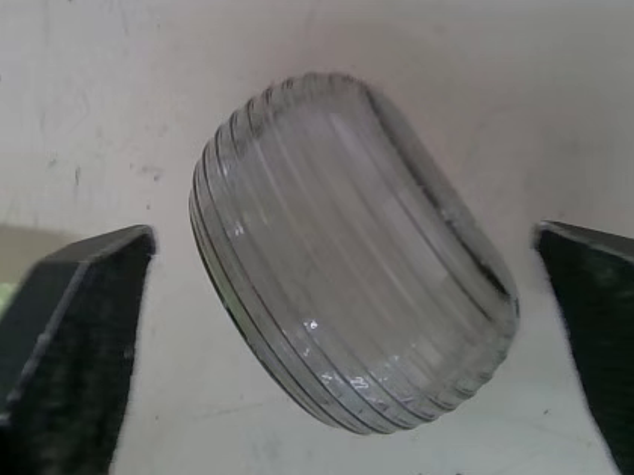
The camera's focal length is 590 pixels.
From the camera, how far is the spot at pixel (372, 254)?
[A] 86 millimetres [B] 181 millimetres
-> [A]
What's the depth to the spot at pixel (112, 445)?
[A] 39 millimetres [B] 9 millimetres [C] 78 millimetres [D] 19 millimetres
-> [C]
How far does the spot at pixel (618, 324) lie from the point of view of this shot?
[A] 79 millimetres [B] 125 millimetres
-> [A]
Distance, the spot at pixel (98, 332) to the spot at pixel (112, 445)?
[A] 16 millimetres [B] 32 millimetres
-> [A]
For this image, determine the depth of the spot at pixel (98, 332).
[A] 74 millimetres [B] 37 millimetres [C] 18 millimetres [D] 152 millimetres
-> [A]
